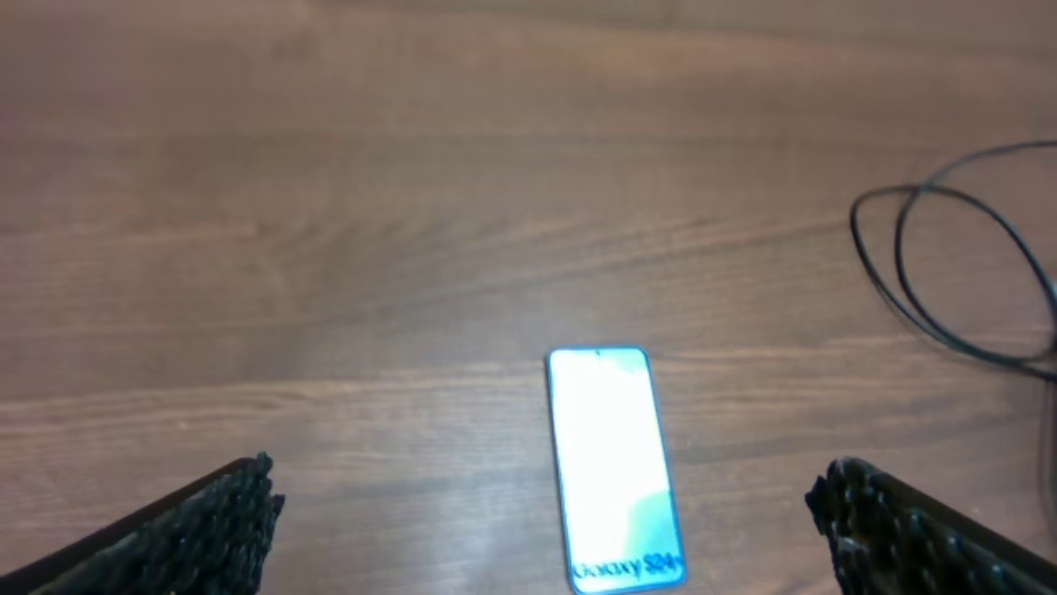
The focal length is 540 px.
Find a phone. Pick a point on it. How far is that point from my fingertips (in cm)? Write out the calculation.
Where the fingertips would meet: at (524, 488), depth ≈ 9.5 cm
Phone: at (615, 480), depth ≈ 35.8 cm
Ahead = object depth - fingertip depth = 35.8 - 9.5 = 26.3 cm
Right of the fingertips ≈ 5.8 cm
Down from the fingertips ≈ 8.7 cm
Distance = √(ahead² + right² + down²) = √(26.3² + 5.8² + 8.7²) = 28.3 cm
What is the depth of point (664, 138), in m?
0.504
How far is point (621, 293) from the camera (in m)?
0.423
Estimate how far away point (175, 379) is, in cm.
33.6
